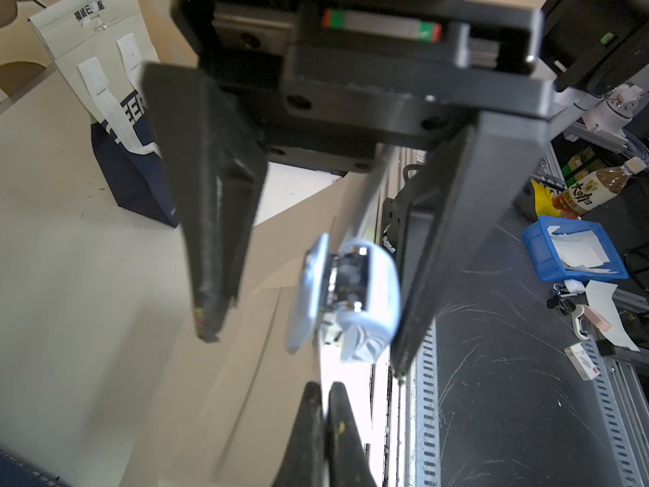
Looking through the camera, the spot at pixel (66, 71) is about 26.4cm away.
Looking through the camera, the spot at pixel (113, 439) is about 32.0cm away.
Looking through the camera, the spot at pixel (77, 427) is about 31.8cm away.
